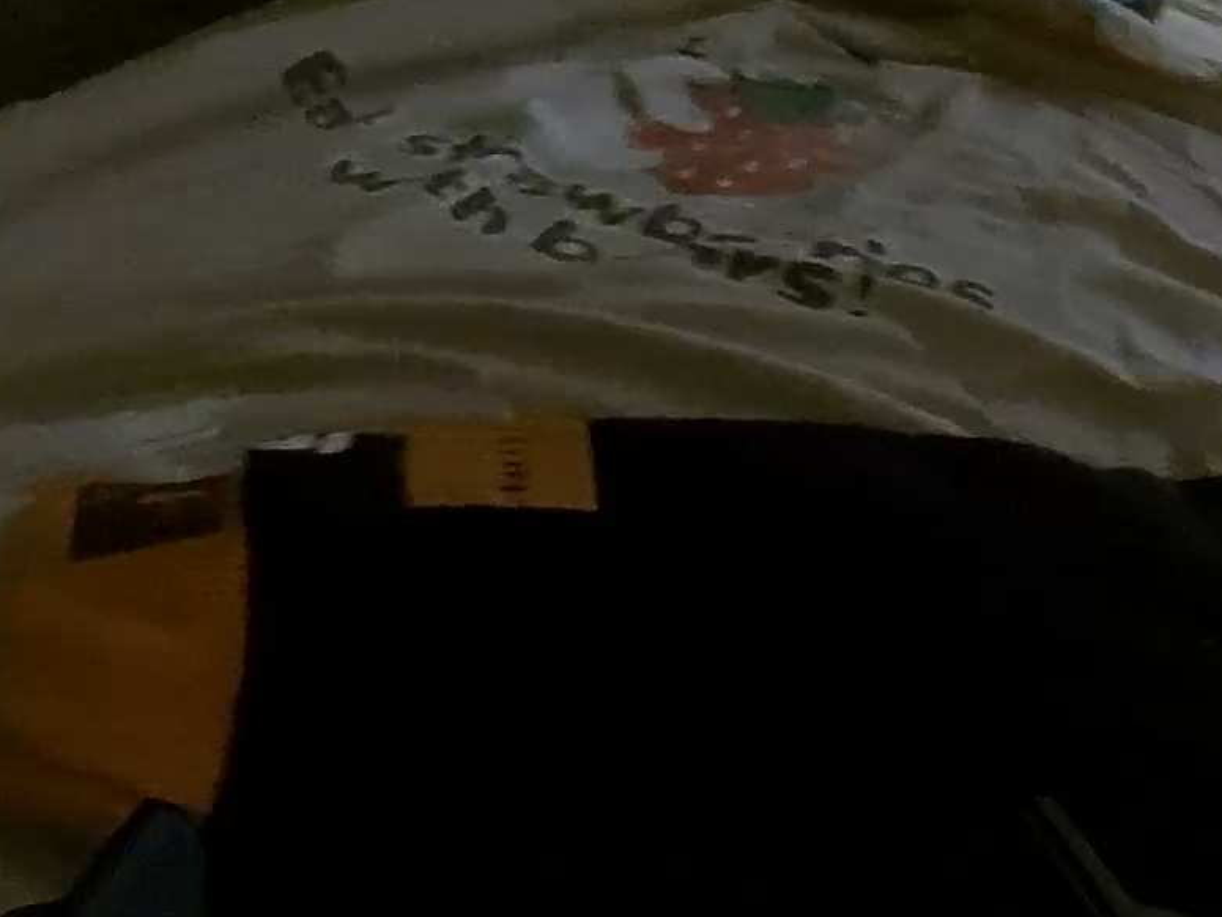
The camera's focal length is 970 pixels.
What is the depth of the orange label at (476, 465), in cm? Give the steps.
Actual size ≈ 4.0 cm
Edge pixels: (403, 465), (592, 465)
Apparent size = 592 - 403 = 189 px
Distance from the camera = focal length · actual size / apparent size = 970 · 4.0 / 189 = 20.5 cm
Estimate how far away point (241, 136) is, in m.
0.29
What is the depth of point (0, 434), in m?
0.20
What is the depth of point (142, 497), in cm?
18.4
